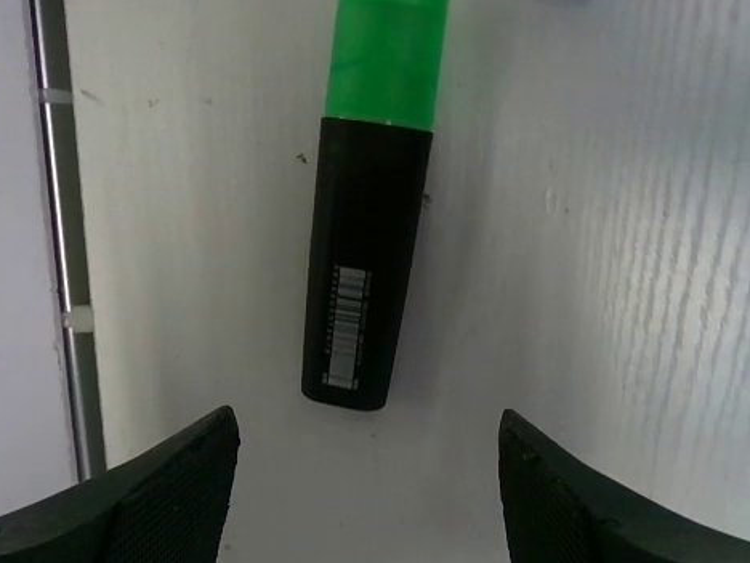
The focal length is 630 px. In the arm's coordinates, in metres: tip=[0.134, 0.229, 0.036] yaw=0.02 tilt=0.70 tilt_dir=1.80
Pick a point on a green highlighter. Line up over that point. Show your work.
Green highlighter: pixel (388, 28)
Spot straight below the gripper: (381, 401)
Error right in the picture: about 0.003 m
Error up in the picture: about 0.090 m
Picture right, in the arm's axes = (cos(yaw), sin(yaw)) = (cos(0.02), sin(0.02)) = (1.000, 0.020)
Picture up, in the arm's axes = (-sin(yaw), cos(yaw)) = (-0.020, 1.000)
Move = error right * picture right + error up * picture up = 0.003 * (1.000, 0.020) + 0.090 * (-0.020, 1.000) = (0.001, 0.090) m
New position = tip + move = (0.134, 0.229) + (0.001, 0.090) = (0.135, 0.319) m
Distance to move = sqrt(0.001^2 + 0.090^2) = 0.090 m
Lined up before the move (within 0.02 m)? 0.090 >= 0.02, so no
